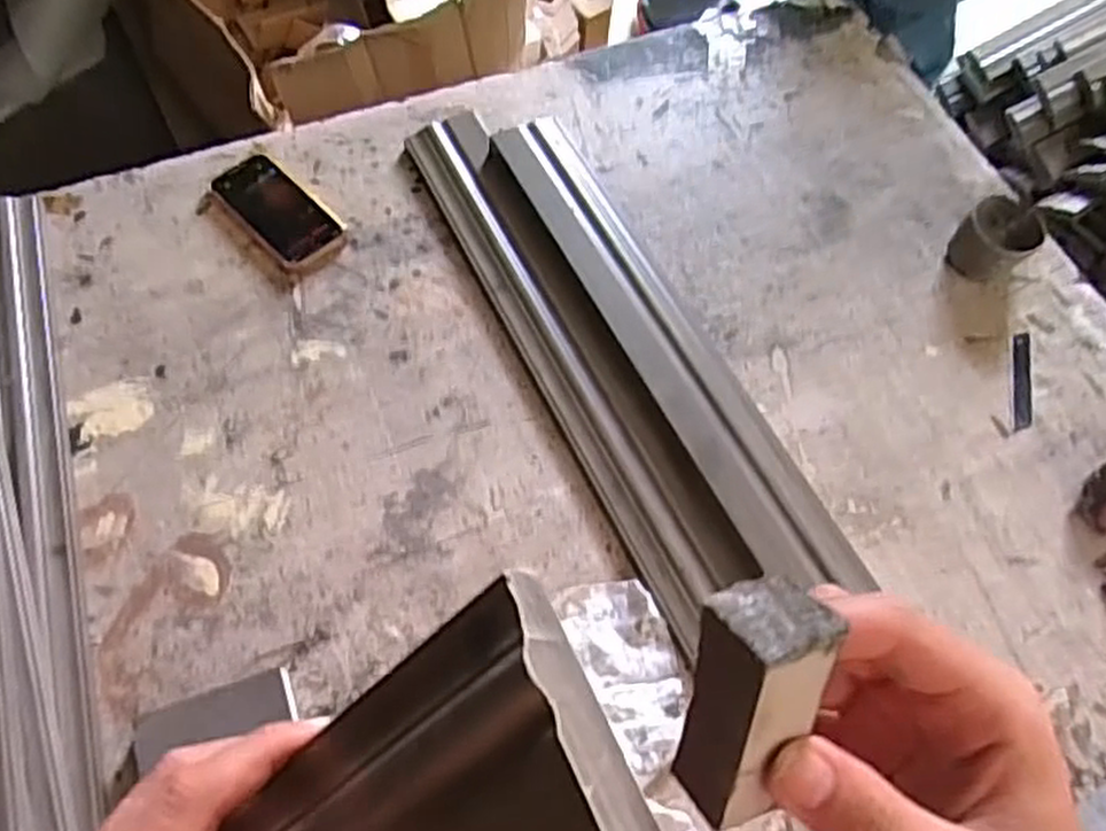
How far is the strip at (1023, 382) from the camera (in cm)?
76.0
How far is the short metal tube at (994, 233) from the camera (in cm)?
78.9
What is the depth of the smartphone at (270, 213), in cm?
80.2
